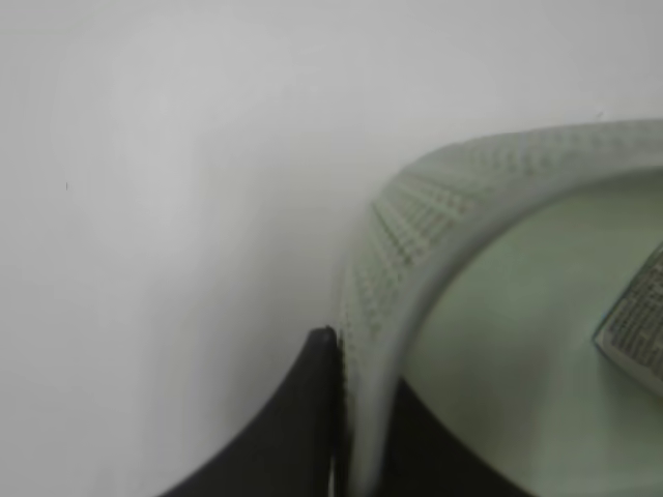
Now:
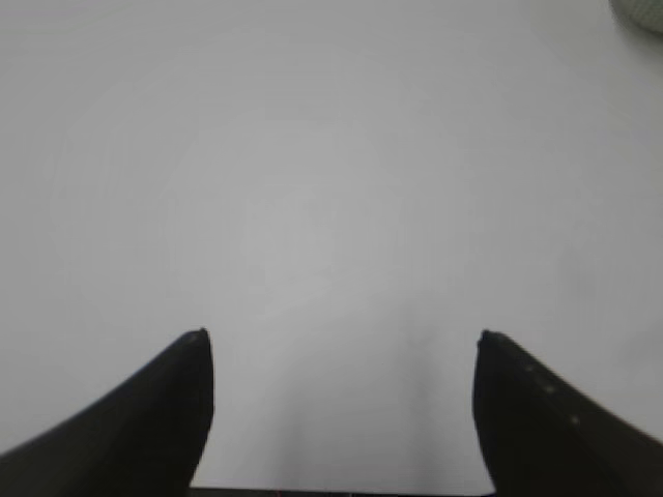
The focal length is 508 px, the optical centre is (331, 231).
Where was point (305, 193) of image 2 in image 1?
out of view
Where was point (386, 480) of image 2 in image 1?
out of view
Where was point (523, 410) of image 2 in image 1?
on the gripper
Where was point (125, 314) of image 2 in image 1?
out of view
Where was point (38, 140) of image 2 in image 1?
out of view
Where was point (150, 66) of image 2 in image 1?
out of view
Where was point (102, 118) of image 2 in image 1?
out of view
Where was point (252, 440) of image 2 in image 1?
out of view
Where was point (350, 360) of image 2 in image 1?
out of view
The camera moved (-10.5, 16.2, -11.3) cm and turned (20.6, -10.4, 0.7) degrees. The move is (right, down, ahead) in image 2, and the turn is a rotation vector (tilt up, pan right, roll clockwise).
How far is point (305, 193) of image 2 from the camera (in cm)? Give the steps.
In image 1: out of view, so can't triangulate
Depth: about 33.2 cm
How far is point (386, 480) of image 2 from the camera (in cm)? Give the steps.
In image 1: out of view, so can't triangulate
Depth: about 28.2 cm
